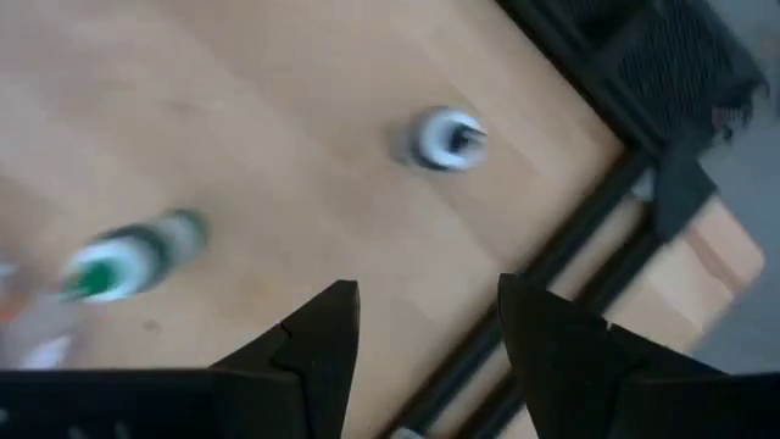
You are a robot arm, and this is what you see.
### The white-capped bottle near [450, 138] — depth in cm?
The z-distance from the camera to the white-capped bottle near [450, 138] is 19.3 cm.

### need to line the fingers up with the white-capped bottle near [450, 138], which way, left or right?
To reach the white-capped bottle near [450, 138], the hand has to go right.

### Up or down, and how much, to bring the fingers in line with the white-capped bottle near [450, 138] in the wrist camera picture in cm?
For the arm to point straight at the white-capped bottle near [450, 138], its up/down shift in the gripper's own frame is 2.6 cm up.

